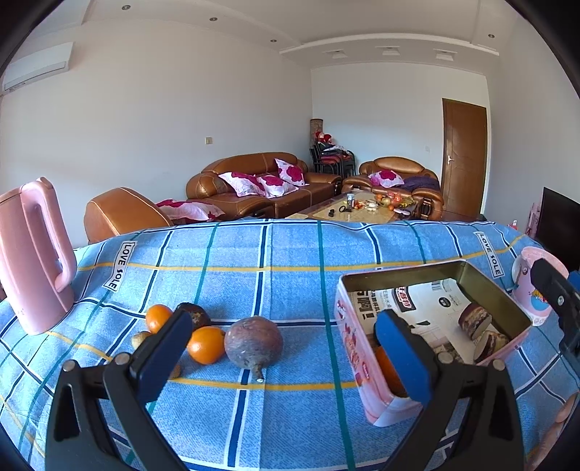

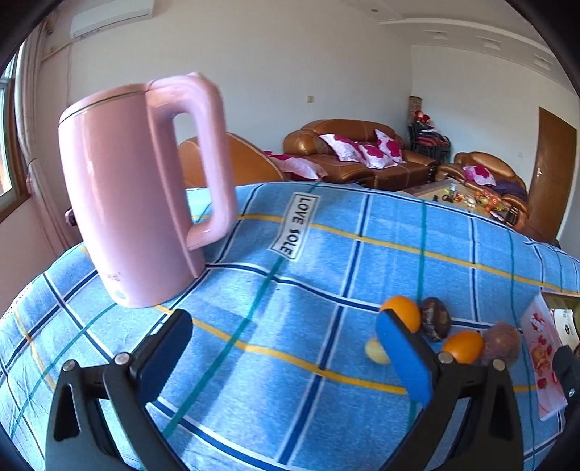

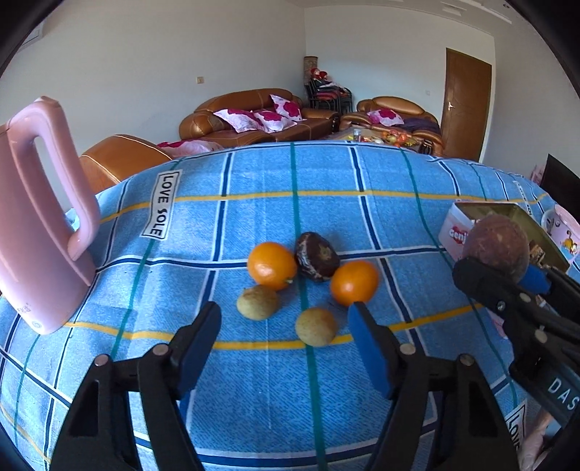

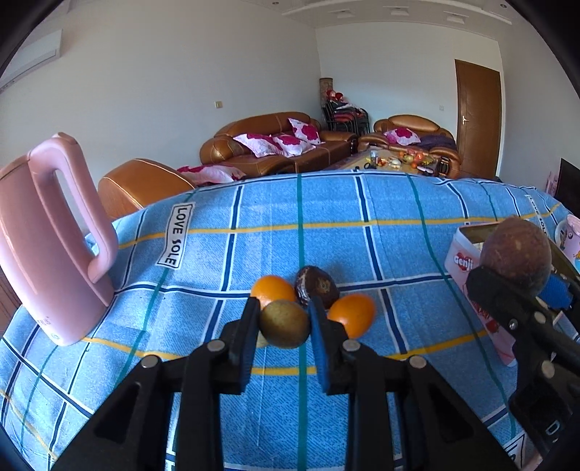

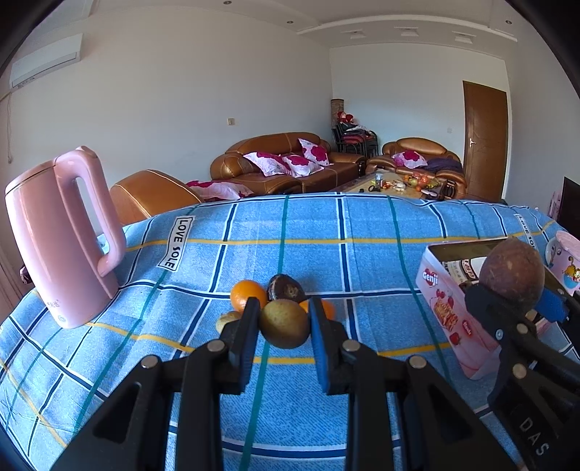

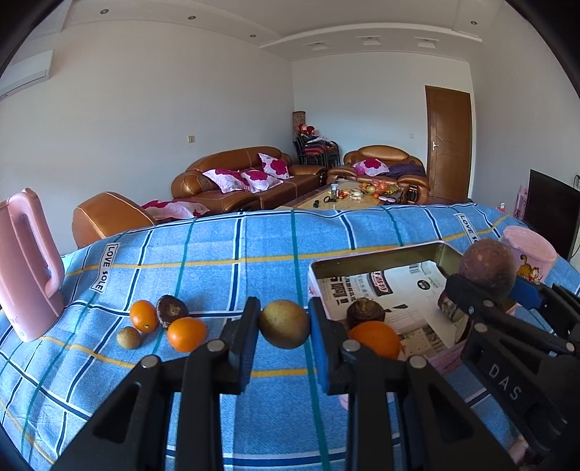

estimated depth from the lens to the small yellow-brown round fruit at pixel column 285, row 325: 0.10 m
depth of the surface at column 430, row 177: 3.25 m
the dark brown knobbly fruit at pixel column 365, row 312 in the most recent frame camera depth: 0.19 m
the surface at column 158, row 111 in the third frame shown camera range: 1.62 m
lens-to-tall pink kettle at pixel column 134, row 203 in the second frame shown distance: 0.15 m
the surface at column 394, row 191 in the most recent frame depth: 1.90 m
